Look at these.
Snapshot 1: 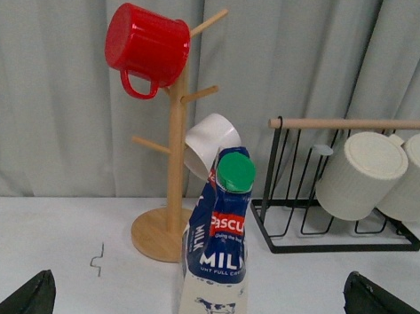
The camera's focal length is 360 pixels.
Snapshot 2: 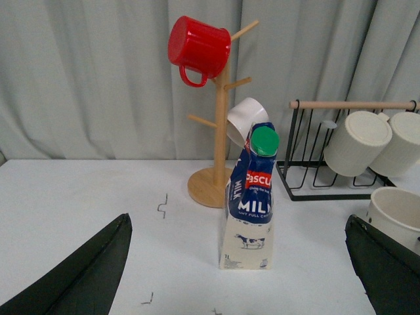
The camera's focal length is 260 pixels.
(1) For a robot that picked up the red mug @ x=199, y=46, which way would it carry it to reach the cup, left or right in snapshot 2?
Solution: right
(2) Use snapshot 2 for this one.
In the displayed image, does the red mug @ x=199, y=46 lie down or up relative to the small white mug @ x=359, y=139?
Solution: up
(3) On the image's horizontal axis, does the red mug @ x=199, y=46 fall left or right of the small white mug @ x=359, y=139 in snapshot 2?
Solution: left
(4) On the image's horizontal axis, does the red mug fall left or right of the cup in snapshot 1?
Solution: left
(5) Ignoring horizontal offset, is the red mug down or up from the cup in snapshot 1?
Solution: up
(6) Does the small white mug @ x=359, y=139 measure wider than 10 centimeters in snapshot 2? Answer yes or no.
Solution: No
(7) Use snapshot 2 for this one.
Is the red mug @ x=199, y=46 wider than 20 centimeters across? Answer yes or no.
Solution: No
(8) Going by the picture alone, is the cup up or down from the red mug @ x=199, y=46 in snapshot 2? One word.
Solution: down
